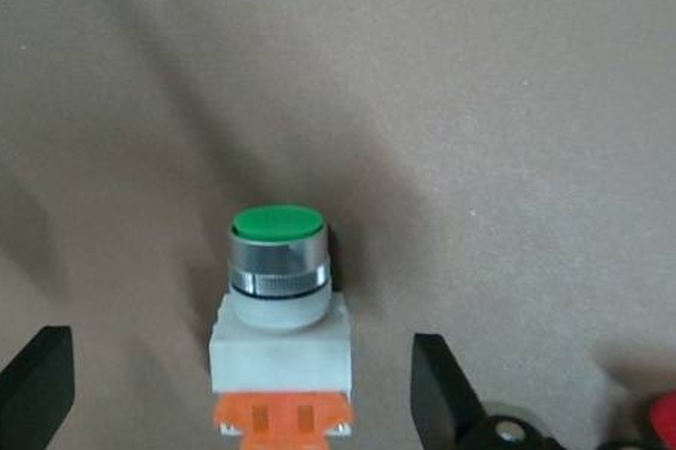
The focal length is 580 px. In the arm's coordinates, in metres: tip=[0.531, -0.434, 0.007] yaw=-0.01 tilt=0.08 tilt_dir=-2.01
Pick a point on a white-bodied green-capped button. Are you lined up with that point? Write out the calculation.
White-bodied green-capped button: at (280, 345)
Where the gripper would land: (243, 368)
Offset right in the picture ≈ 0.012 m
Offset up in the picture ≈ 0.016 m
Picture right, in the arm's axes = (cos(yaw), sin(yaw)) = (cos(-0.01), sin(-0.01)) = (1.000, -0.010)
Picture up, in the arm's axes = (-sin(yaw), cos(yaw)) = (0.010, 1.000)
Move = offset right × picture right + offset up × picture up = 0.012 × (1.000, -0.010) + 0.016 × (0.010, 1.000) = (0.012, 0.016) m
Target = tip + move = (0.531, -0.434) + (0.012, 0.016) = (0.543, -0.418) m
Length of the move = √(0.012² + 0.016²) = 0.02000 m
Lined up (within 0.02 m)? 0.02000 ≥ 0.02, so no
